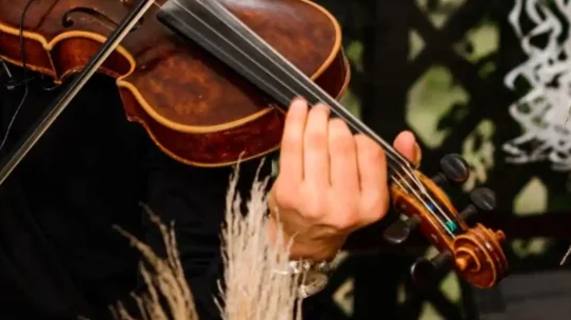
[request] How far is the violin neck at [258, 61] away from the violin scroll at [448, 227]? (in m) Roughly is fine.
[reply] 0.2
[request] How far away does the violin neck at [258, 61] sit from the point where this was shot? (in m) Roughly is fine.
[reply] 1.7
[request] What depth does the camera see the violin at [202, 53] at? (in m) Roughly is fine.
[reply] 1.7
